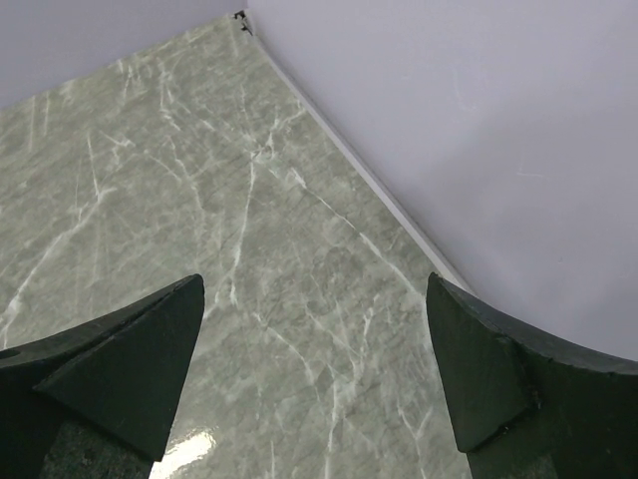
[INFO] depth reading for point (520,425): 76 mm
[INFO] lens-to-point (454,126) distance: 301 mm
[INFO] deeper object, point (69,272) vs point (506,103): point (69,272)
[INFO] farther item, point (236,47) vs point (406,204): point (236,47)
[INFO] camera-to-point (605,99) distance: 192 mm
